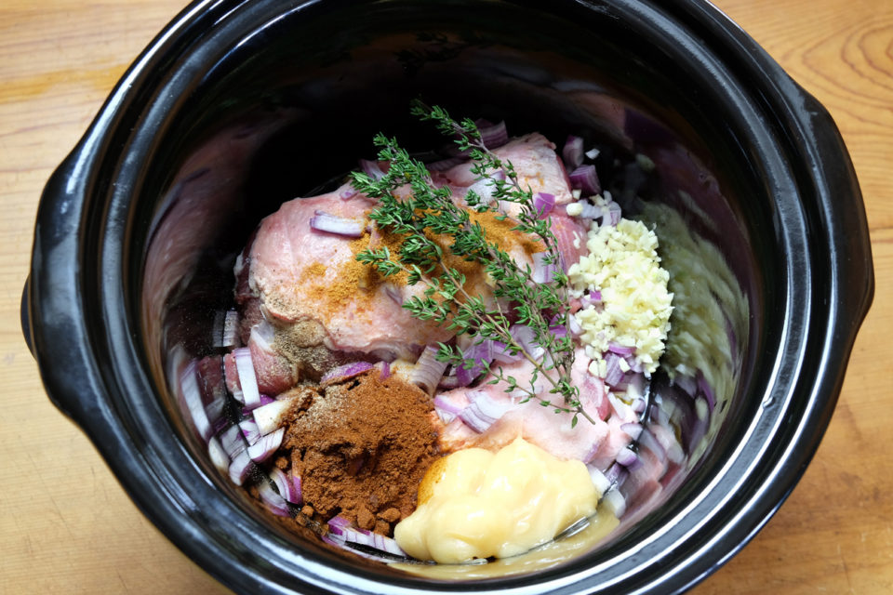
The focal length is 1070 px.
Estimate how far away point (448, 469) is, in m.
0.342
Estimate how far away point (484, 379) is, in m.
0.363
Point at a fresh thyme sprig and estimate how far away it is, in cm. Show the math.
Pixel: (478, 249)
Edge pixels: (383, 135), (593, 422)
Size in pixels = √((593 - 383)² + (422 - 135)²) = 356 px
Actual size ≈ 11.3 cm
Depth = focal length · actual size / size in pixels = 1070 · 11.3 / 356 = 34.0 cm
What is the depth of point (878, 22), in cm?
40.0
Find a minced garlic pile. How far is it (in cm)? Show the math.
Pixel: (623, 293)
Edge pixels: (619, 220), (646, 371)
Size in pixels = √((646 - 619)² + (371 - 220)²) = 153 px
Actual size ≈ 5.2 cm
Depth = focal length · actual size / size in pixels = 1070 · 5.2 / 153 = 36.4 cm
